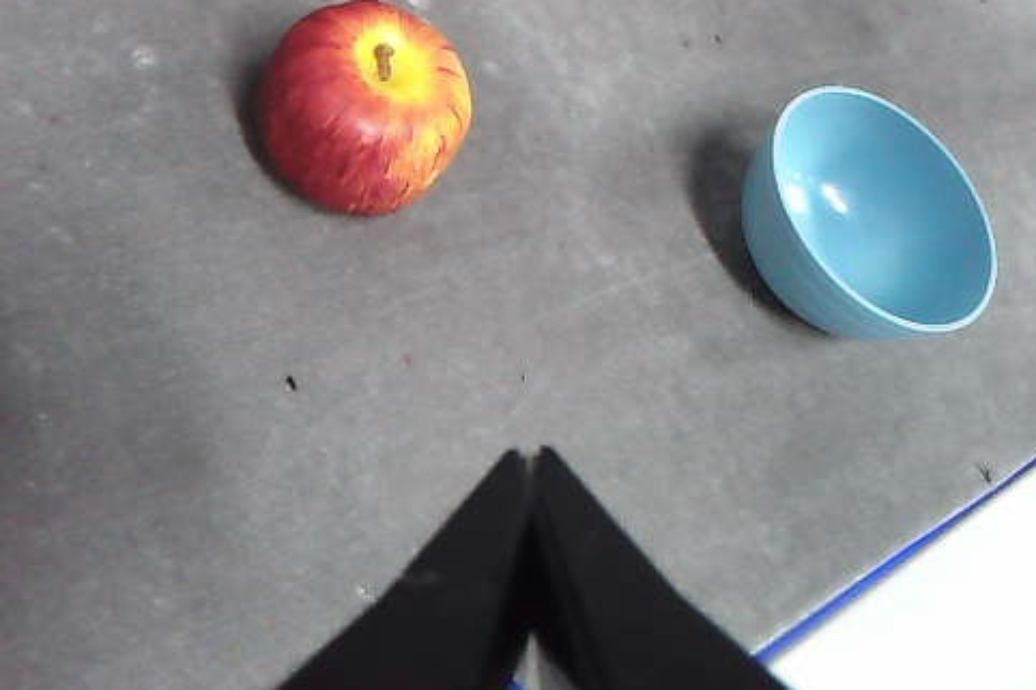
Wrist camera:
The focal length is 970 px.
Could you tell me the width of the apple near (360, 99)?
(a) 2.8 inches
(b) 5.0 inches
(a)
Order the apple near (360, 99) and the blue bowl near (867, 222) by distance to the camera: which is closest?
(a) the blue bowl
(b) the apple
(b)
